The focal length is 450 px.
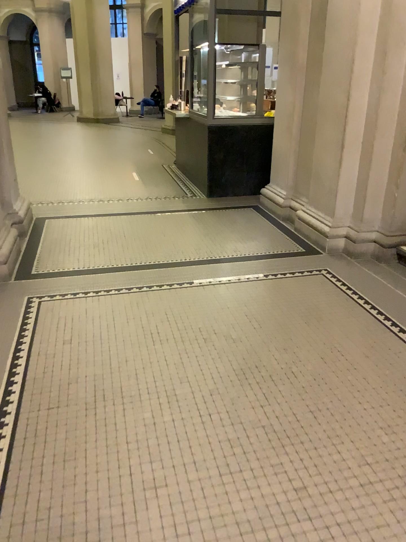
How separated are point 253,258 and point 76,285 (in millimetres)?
1546

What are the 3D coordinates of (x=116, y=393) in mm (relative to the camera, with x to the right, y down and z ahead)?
(-434, 651, 2279)

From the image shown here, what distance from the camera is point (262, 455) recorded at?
1.92m

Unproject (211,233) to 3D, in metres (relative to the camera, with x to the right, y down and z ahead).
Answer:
(0.10, -0.33, 4.66)

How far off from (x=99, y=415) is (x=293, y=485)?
94 cm

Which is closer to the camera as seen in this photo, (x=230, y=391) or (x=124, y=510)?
(x=124, y=510)

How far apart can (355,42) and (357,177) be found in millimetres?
1083

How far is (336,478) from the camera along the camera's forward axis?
71.5 inches

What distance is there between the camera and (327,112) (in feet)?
14.1

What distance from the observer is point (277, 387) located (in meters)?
2.35

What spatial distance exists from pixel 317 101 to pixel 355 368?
117 inches

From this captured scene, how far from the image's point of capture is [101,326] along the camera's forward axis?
2.92 meters

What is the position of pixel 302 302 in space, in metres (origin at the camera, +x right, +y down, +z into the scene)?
(0.73, 0.27, 3.27)

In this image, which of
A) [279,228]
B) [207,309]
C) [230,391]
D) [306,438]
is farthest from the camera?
[279,228]

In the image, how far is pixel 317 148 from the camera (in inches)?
179

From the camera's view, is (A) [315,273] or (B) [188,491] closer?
(B) [188,491]

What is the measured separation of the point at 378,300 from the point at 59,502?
2.51 m

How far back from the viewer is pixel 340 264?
3920mm

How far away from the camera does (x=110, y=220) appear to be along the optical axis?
4.98 metres

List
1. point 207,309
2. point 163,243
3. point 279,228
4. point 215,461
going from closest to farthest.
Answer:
point 215,461, point 207,309, point 163,243, point 279,228

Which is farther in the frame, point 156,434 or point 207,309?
point 207,309

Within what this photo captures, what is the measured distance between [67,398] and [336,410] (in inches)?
52.2

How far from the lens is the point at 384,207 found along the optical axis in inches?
154
